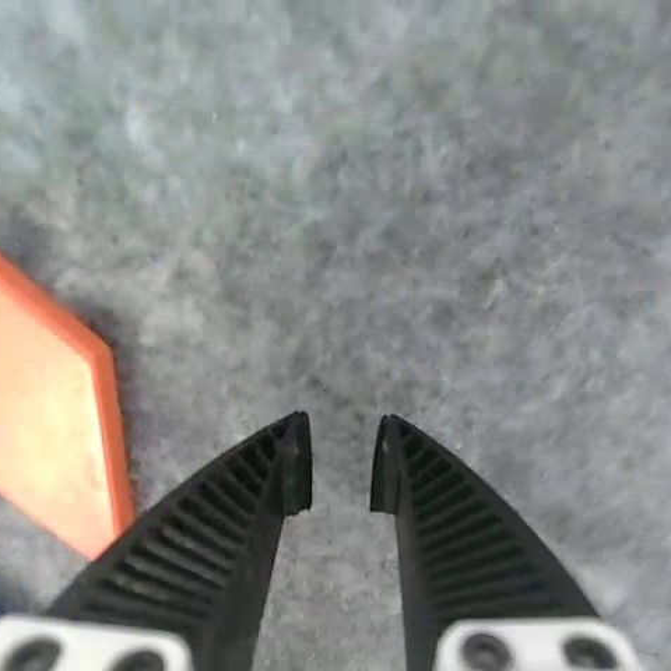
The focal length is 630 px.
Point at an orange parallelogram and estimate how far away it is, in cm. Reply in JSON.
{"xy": [34, 385], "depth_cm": 11.4}
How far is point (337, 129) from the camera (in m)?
0.114
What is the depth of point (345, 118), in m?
0.113
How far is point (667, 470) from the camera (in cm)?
13.2
